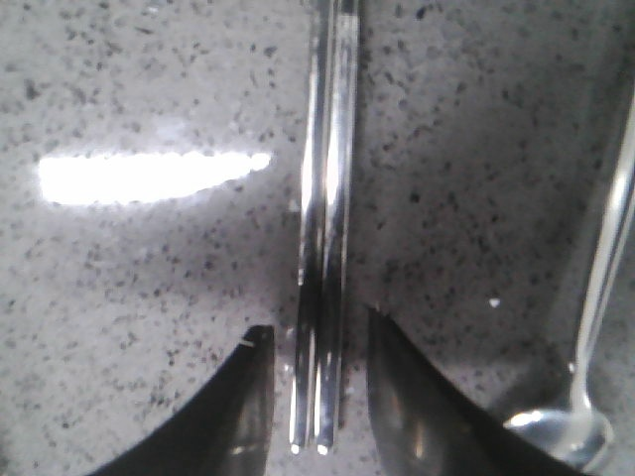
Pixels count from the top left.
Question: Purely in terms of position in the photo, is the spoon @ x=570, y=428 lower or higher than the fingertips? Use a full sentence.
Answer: In the photo, the spoon @ x=570, y=428 appears lower than the fingertips.

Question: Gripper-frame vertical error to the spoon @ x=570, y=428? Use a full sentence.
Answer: In the wrist camera image, the vertical offset of the spoon @ x=570, y=428 from the gripper's pointing line is 1.2 inches down.

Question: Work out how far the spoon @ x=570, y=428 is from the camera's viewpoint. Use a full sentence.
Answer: The estimated depth of the spoon @ x=570, y=428 from the camera is 5.5 inches.

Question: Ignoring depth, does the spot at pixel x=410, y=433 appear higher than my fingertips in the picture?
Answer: No.

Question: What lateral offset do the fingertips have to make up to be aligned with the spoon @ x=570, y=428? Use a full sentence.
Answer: I need to move sideways to line up with the spoon @ x=570, y=428, and the move is 2.7 inches to the right.

